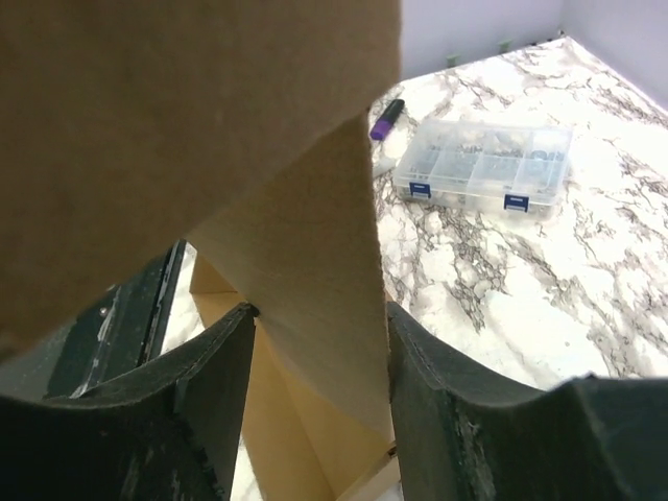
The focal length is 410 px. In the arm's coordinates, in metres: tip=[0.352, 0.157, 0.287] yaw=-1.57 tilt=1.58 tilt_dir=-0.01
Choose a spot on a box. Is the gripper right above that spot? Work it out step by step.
Box: pixel (485, 167)
Spot straight below the gripper: (404, 479)
Offset right in the image ≈ 0.144 m
Offset up in the image ≈ 0.329 m
Image right, in the arm's axes = (cos(yaw), sin(yaw)) = (cos(-1.57), sin(-1.57)) = (0.001, -1.000)
Image up, in the arm's axes = (-sin(yaw), cos(yaw)) = (1.000, 0.001)
Move = offset right × image right + offset up × image up = 0.144 × (0.001, -1.000) + 0.329 × (1.000, 0.001) = (0.329, -0.144) m
Target = tip + move = (0.352, 0.157) + (0.329, -0.144) = (0.681, 0.013) m
Length of the move = √(0.329² + (-0.144)²) = 0.359 m
Lined up (within 0.02 m)? 0.359 ≥ 0.02, so no
